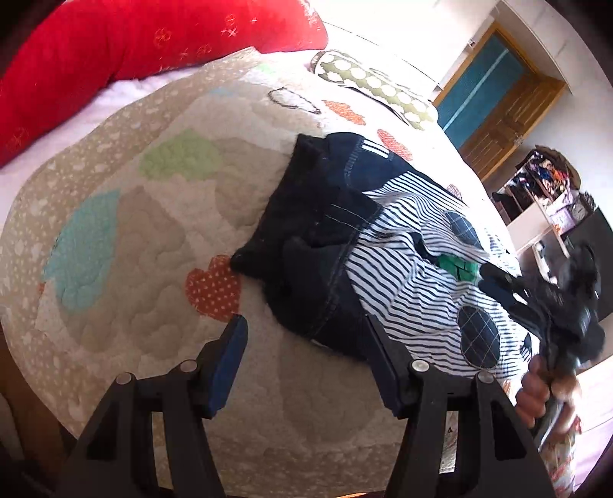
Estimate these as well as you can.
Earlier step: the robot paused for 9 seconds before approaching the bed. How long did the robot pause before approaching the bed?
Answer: 9 seconds
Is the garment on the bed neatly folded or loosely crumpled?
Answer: Loosely crumpled
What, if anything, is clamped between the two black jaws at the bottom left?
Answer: Nothing is clamped between the two black jaws at the bottom left.
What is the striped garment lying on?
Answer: The striped garment is lying on a patterned quilt.
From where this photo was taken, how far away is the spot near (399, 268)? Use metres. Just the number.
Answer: 0.187
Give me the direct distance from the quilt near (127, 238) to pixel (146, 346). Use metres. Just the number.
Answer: 0.078
